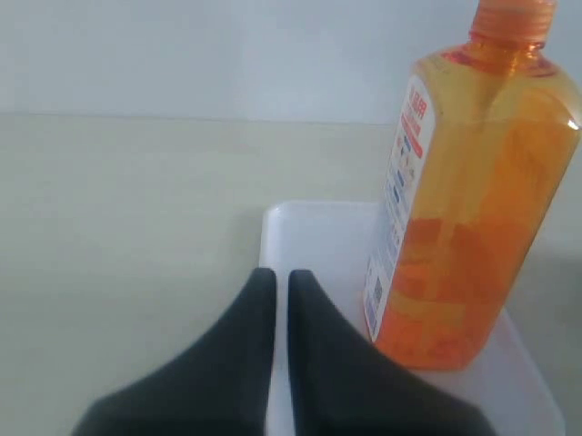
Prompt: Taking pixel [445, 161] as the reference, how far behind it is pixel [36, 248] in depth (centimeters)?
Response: 19.8

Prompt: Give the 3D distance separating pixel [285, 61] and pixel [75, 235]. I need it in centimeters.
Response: 37.1

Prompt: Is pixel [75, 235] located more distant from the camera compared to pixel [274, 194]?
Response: No

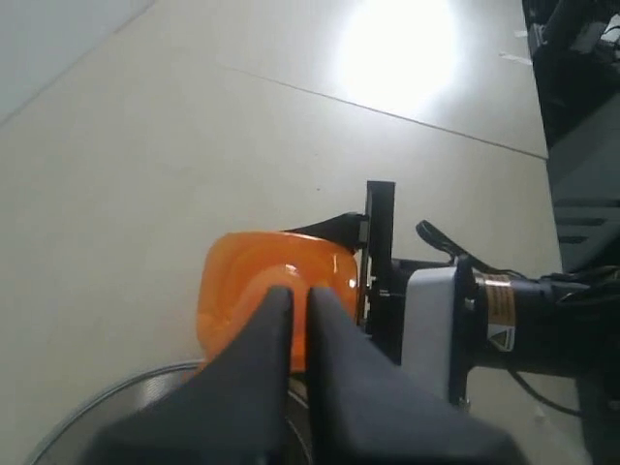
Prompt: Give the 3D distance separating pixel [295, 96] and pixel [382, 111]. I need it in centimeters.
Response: 13.7

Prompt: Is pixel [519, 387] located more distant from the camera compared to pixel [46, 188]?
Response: No

